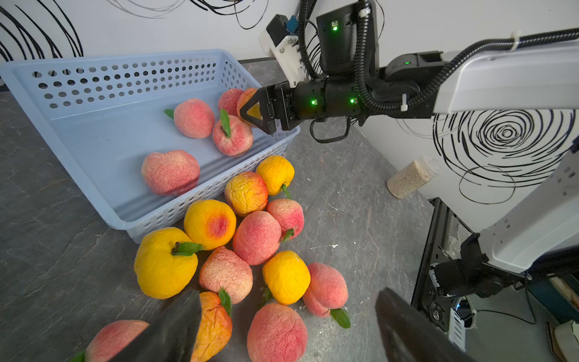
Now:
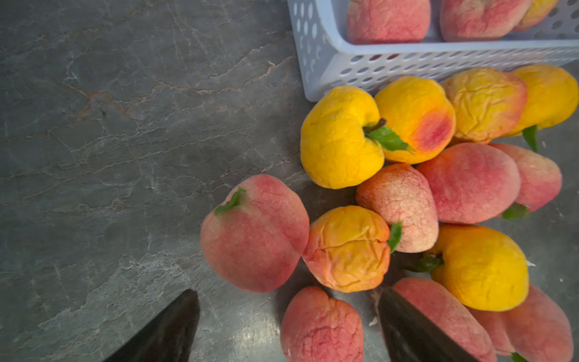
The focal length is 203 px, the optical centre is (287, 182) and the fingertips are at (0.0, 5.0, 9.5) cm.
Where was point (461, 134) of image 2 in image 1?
[245, 211]
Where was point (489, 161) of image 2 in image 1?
[254, 224]
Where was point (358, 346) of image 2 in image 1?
out of view
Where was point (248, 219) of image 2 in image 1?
out of view
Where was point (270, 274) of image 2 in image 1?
out of view
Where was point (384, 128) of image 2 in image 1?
[183, 243]
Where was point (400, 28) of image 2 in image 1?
[177, 181]
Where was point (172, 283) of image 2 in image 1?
out of view
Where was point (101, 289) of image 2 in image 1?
out of view
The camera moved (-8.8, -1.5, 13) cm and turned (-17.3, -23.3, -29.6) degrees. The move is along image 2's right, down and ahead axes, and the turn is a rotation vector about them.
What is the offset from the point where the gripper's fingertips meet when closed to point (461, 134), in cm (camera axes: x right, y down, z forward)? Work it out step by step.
Same point in image 1: (245, 211)
Lens distortion: small
With the camera's turn undone = (245, 211) rotated by (17.3, 23.3, 29.6) degrees = (333, 148)
Parallax in x = 333 - 461 = -128 px
Pixels from centre = 333 - 287 = 46 px
Depth = (focal length * move right - pixels from centre * move ahead) / parallax = (203 * (-8.8) - 46 * 13) / (-128) = (-1786.4 - 598) / (-128) = -2384.4 / (-128) = 18.6 cm
Right of the camera ≈ 16.0 cm
Down from the camera ≈ -4.2 cm
Offset = (right, down, depth) - fingertips = (16.0, -4.2, 18.6) - (0.0, 5.0, 9.5) = (16.0, -9.2, 9.1) cm
Is that point where the fingertips would close? no
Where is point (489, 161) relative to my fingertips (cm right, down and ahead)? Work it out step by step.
Same point in image 1: (254, 224)
Lens distortion: small
With the camera's turn undone = (254, 224) rotated by (17.3, 23.3, 29.6) degrees = (334, 164)
Parallax in x = 334 - 489 = -155 px
Pixels from centre = 334 - 287 = 47 px
Depth = (focal length * move right - pixels from centre * move ahead) / parallax = (203 * (-8.8) - 47 * 13) / (-155) = (-1786.4 - 611) / (-155) = -2397.4 / (-155) = 15.5 cm
Right of the camera = (x - centre x) * depth / focal length = (489 - 287) * 15.5 / 203 = 15.4 cm
Down from the camera = (y - centre y) * depth / focal length = (161 - 182) * 15.5 / 203 = -1.6 cm
Offset = (right, down, depth) - fingertips = (15.4, -1.6, 15.5) - (0.0, 5.0, 9.5) = (15.4, -6.6, 6.0) cm
Is that point where the fingertips would close? no
